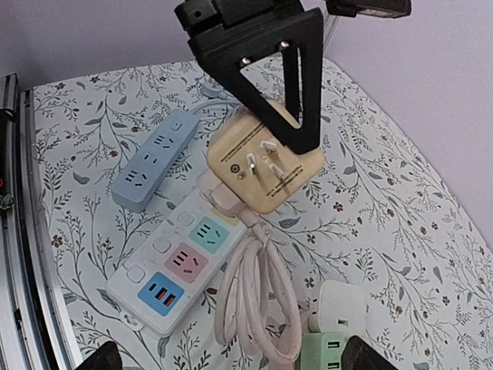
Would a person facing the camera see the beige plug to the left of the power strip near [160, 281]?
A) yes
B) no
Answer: A) yes
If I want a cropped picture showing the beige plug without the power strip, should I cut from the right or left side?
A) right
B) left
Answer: B) left
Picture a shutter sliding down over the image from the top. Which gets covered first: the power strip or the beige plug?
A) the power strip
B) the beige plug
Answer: B) the beige plug
